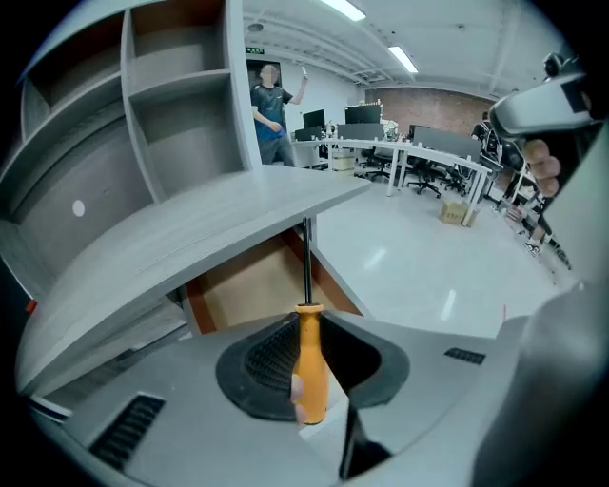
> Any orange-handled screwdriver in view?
yep
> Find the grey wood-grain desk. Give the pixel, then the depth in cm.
(210,224), 12.7 cm
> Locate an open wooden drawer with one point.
(243,290)
